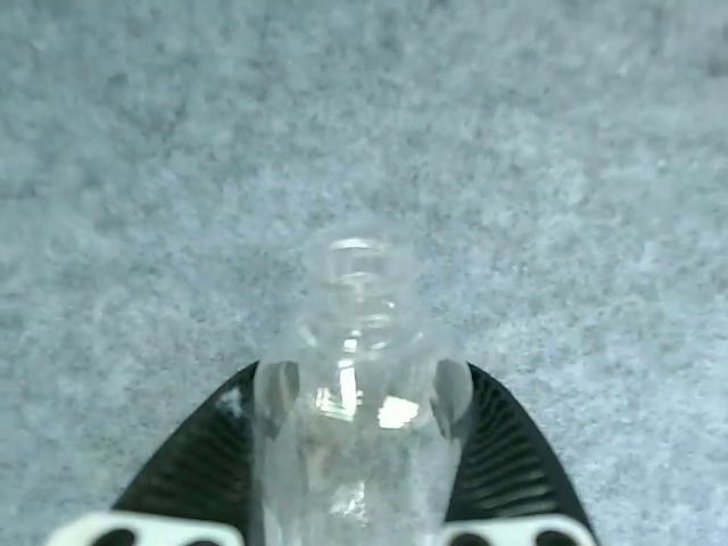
Let me know the depth of point <617, 118>. Measure in centimetres. Just the number. Answer: 10.8
Give me the depth of point <570, 152>. Measure in centimetres. Just the number. Answer: 11.1
As seen in the photo, which lies farther from the camera: point <134, 451> or the open bottle near <354, 267>? Answer: point <134, 451>
Is the camera closer to point <667, 497> than to point <215, 140>? Answer: no
Please tell me the depth of point <613, 224> as seen from the camera. Measure in centimetres. Just the number. Answer: 11.7
In this image, is point <21, 211> over 5cm away from the camera? Answer: yes
I'd like to know the distance between point <570, 152> and point <215, 140>. Measure in centimetres. Just the number. Answer: 7.7
